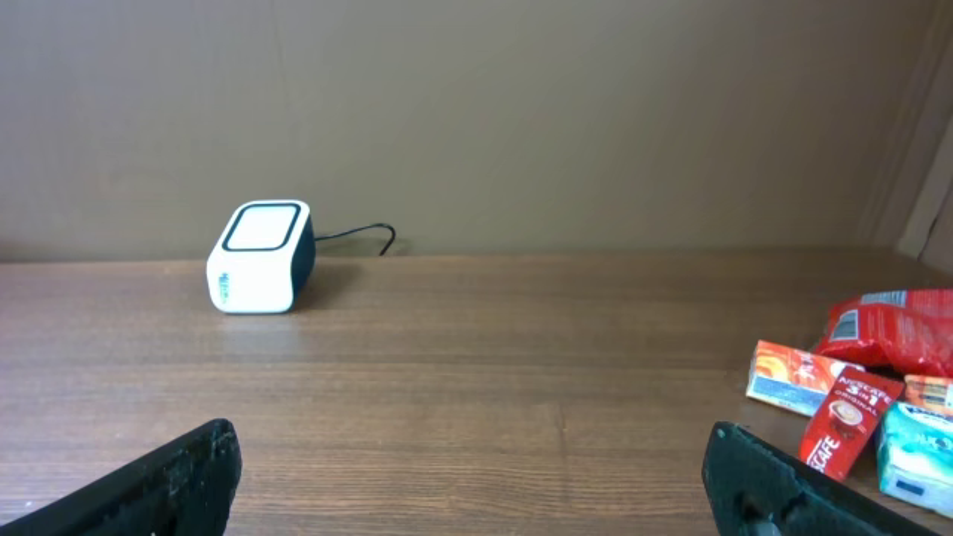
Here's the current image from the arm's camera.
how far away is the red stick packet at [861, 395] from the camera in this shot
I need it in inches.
approximately 12.9 in
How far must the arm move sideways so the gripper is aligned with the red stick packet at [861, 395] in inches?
10.5 in right
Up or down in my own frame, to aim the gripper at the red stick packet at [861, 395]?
down
